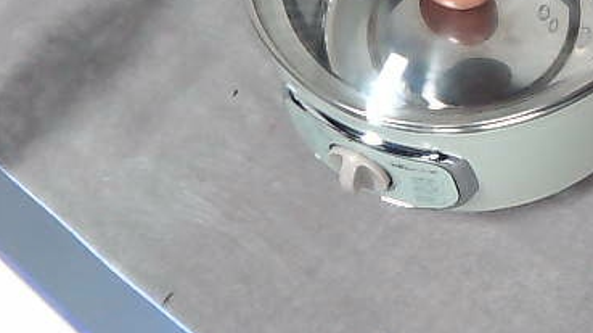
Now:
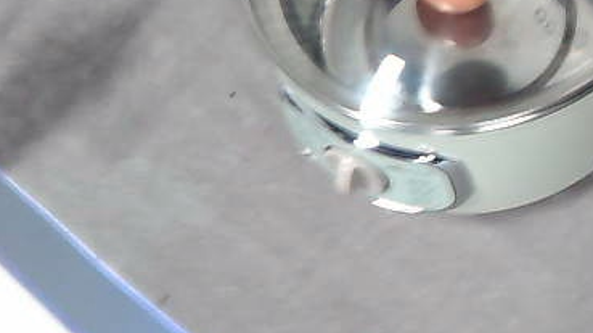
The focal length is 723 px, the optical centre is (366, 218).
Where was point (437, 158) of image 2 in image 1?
[441, 157]
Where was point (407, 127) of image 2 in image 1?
[410, 126]
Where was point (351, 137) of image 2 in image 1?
[354, 135]
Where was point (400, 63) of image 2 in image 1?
[404, 61]
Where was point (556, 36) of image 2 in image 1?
[560, 33]
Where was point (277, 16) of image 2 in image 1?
[279, 14]
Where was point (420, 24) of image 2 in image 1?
[423, 22]
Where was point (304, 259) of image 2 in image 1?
[308, 258]
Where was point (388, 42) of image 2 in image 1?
[391, 40]
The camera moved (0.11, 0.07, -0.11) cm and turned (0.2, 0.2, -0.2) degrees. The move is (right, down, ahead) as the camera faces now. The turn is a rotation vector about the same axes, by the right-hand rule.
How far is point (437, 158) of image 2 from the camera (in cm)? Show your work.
Same point in image 1: (441, 157)
Lens distortion: small
Without the rotation = (441, 157) rotated by (-0.2, -0.2, 0.2) degrees = (439, 160)
Parallax in x = 439 - 437 = 2 px, too small to triangulate
Depth by eye: about 37.1 cm
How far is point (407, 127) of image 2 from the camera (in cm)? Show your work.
Same point in image 1: (410, 126)
Lens distortion: small
Without the rotation = (410, 126) rotated by (-0.2, -0.2, 0.2) degrees = (408, 129)
Parallax in y = 129 - 127 = 2 px, too small to triangulate
Depth by eye: about 35.7 cm
